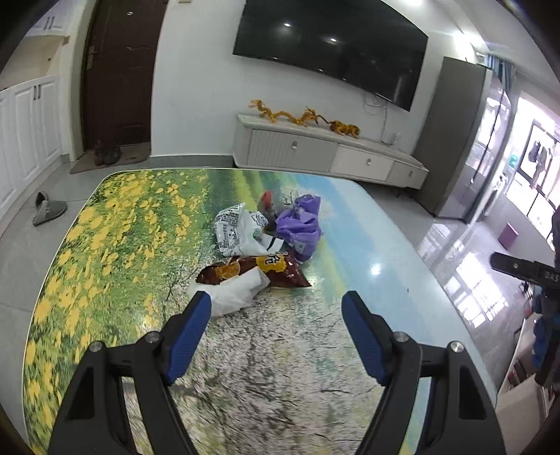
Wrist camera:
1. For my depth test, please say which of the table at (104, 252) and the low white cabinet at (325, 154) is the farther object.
the low white cabinet
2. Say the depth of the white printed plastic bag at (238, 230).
around 0.245 metres
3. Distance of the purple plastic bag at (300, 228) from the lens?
around 0.233 metres
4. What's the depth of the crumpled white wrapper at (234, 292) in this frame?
around 0.179 metres
